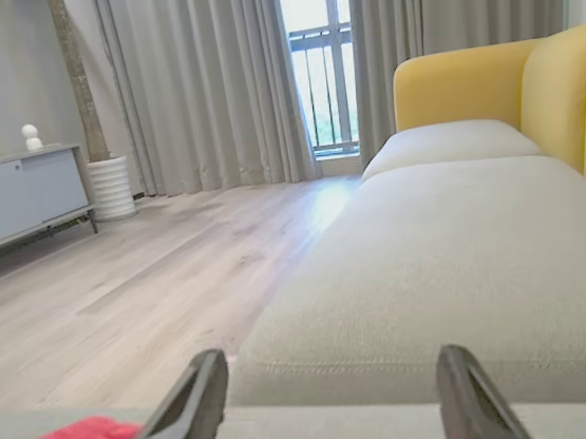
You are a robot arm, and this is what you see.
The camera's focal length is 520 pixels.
> Seen from the camera, which is farther off, pixel (73, 206) or pixel (417, 203)?
A. pixel (73, 206)
B. pixel (417, 203)
A.
> Need the closer of pixel (558, 380) and pixel (116, 71) to the camera.
A. pixel (558, 380)
B. pixel (116, 71)
A.
> Could you check which is nearer to the camera, pixel (477, 97) or pixel (506, 241)?
A. pixel (506, 241)
B. pixel (477, 97)
A.
> Give me the direct distance from pixel (417, 203) to pixel (506, 241).
A. 0.17 m
B. 0.30 m
C. 0.10 m
B.
> What's the 3D distance pixel (116, 71) to pixel (191, 291)?
A. 2.56 m
B. 1.17 m
C. 5.58 m
D. 12.16 m
A.
> How far does pixel (191, 291) lie from the point of view of this shot?
A. 3.34 m
B. 1.00 m
C. 1.83 m
D. 0.55 m
C.
> Give me the direct distance from pixel (558, 380) to pixel (477, 97).
A. 4.48 m
B. 2.28 m
B.
